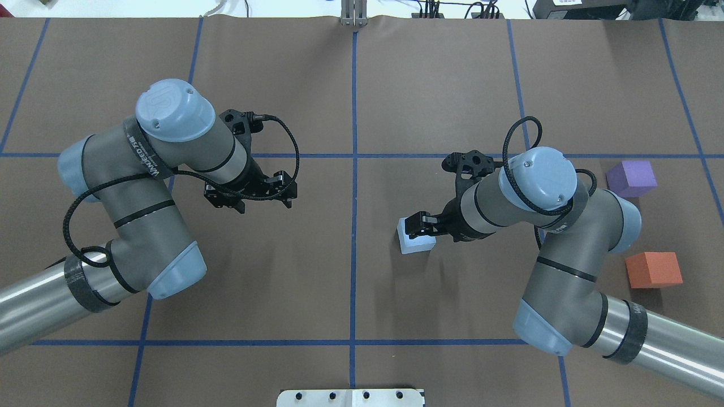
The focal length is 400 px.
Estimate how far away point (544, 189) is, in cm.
44.8
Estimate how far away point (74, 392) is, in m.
0.717
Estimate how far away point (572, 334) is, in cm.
49.5
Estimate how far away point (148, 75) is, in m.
0.974
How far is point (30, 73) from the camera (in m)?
0.966
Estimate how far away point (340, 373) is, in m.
0.736
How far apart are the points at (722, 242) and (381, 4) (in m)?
1.049
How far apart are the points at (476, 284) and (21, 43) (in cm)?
123.1
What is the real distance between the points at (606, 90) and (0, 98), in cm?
145.7
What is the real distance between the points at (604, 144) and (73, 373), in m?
1.200
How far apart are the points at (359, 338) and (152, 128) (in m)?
0.519
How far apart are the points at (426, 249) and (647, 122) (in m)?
0.625
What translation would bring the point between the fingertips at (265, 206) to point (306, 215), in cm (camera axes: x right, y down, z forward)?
6.2, 2.1, 10.4
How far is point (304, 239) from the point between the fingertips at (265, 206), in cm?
12.4
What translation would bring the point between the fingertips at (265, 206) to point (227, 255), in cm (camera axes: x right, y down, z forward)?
-9.6, 10.3, 6.7
